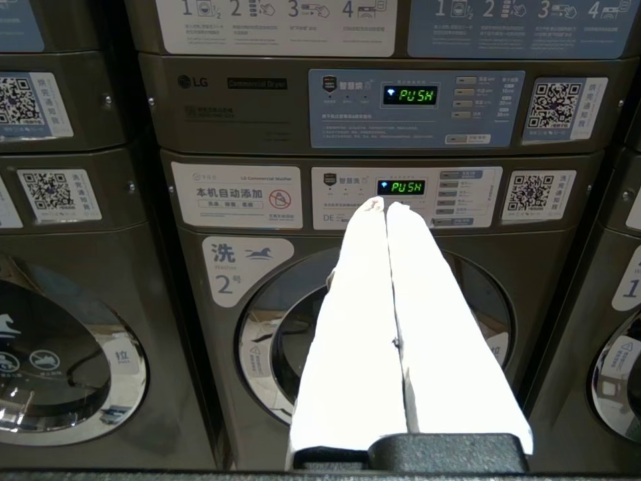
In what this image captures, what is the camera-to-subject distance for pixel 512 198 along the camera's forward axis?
2.163 ft

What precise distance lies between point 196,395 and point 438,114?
771 millimetres

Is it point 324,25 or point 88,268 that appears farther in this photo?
point 88,268

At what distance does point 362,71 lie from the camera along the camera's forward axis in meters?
0.552

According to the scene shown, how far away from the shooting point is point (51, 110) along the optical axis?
0.606 meters

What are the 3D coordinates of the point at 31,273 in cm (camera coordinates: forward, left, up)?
(76.2, 48.4, -5.6)

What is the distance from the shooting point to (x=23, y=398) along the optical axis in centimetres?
93.7

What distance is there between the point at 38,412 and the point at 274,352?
539 millimetres

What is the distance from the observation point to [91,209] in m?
0.693

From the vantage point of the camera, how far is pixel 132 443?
1026mm

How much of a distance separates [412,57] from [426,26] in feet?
0.127

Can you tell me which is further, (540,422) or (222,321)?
(540,422)

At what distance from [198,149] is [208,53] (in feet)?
0.427

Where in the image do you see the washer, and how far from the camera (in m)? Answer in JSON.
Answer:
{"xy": [296, 334], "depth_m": 0.833}

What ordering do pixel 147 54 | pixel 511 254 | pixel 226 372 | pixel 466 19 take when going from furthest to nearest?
pixel 226 372 → pixel 511 254 → pixel 147 54 → pixel 466 19

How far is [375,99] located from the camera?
22.50 inches

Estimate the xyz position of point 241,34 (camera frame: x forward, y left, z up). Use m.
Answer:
(0.536, 0.094, 0.248)

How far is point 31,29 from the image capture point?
551mm
